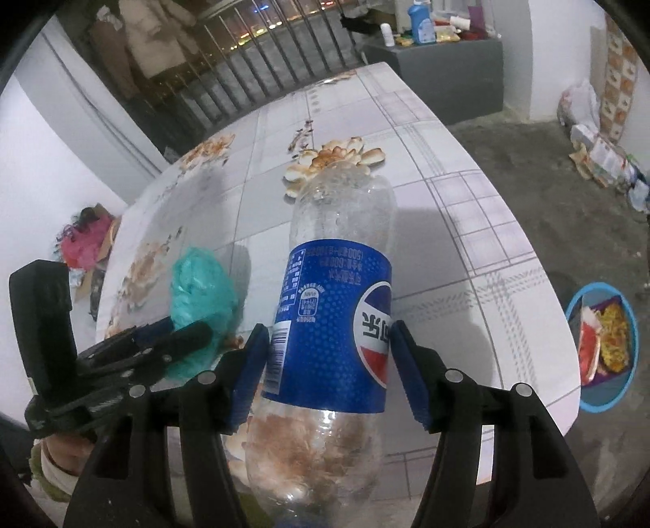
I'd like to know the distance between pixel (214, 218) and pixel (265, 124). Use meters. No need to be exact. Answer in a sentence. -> From pixel (214, 218) to pixel (265, 124) it is 0.18 meters.
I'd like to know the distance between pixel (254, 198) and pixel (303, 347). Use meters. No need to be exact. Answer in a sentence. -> From pixel (254, 198) to pixel (303, 347) it is 0.19 meters.
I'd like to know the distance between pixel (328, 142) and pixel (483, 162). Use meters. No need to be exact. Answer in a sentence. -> From pixel (328, 142) to pixel (483, 162) it is 0.78 meters.
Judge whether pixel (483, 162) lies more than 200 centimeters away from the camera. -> no
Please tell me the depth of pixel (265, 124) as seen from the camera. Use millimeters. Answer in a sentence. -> Pixel (265, 124) is at a depth of 330 millimeters.
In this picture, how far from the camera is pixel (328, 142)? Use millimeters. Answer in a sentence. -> The camera sees pixel (328, 142) at a depth of 255 millimeters.
